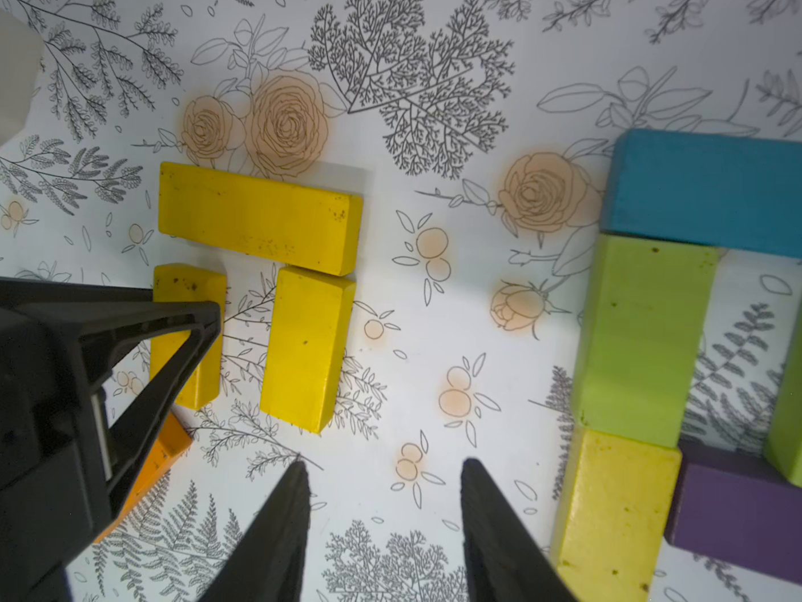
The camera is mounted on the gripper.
Input: what sideways move puts the gripper in line with the teal block at (768, 197)? Measure in mm.
Output: Right: 107mm
Input: what sideways move puts the gripper in line with the purple block at (787, 522)? Measure in mm.
Output: Right: 121mm
Input: what sideways move puts the gripper in line with the pale yellow block at (615, 503)? Measure in mm.
Output: Right: 78mm
Input: Tell me the along-axis distance from the gripper's tips to the purple block at (787, 522). Measure in mm.
Output: 8mm
Input: Would the hand remain short of the pale yellow block at (615, 503) following a 30mm forward move along its axis?
Output: No
